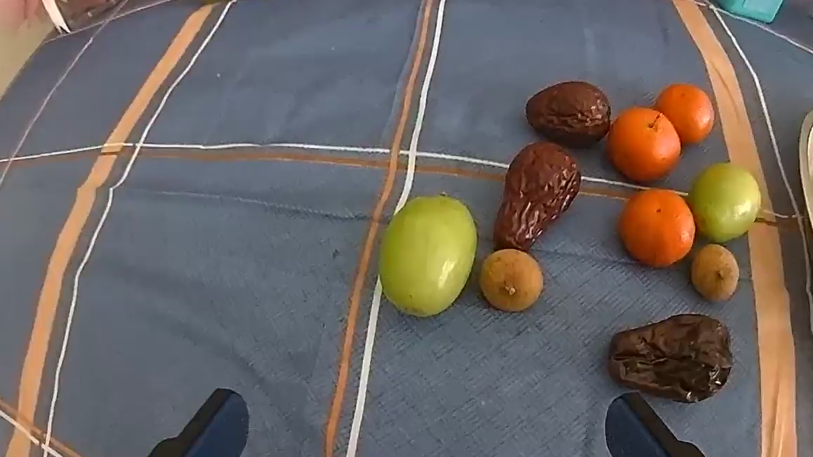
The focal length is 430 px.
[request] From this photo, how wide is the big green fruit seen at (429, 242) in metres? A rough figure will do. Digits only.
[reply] 0.04
